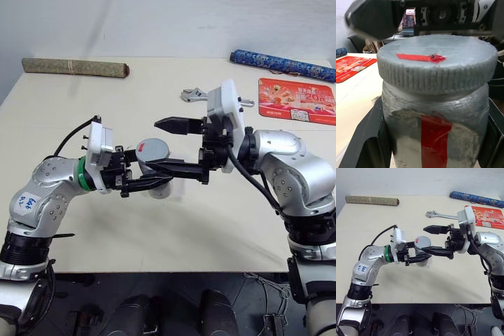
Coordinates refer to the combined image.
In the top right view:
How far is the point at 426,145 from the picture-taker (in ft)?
0.197

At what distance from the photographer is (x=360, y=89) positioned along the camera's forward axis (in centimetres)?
44.7

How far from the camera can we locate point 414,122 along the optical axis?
57 mm

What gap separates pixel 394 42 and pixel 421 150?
54 millimetres

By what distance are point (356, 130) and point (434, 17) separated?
0.110 metres

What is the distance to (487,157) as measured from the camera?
6.4 centimetres

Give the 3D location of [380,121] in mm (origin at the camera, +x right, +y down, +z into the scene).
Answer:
(-18, 17, 63)

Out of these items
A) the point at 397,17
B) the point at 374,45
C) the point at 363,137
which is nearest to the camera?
the point at 363,137

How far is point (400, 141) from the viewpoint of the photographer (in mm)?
64

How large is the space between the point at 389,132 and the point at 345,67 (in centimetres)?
66.0

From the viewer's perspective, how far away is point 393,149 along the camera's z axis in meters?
0.070

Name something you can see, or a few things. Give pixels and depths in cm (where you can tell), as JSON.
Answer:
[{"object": "red strip", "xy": [435, 140], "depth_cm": 5.9}, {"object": "grey ribbed lid", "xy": [437, 67]}]

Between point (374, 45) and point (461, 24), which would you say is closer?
point (461, 24)

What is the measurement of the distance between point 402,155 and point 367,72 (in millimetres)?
551

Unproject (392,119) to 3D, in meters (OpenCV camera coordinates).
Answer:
(-0.012, 0.016, 0.060)

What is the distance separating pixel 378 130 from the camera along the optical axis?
0.192 feet

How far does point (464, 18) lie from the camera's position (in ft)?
0.399

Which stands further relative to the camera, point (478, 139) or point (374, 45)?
point (374, 45)
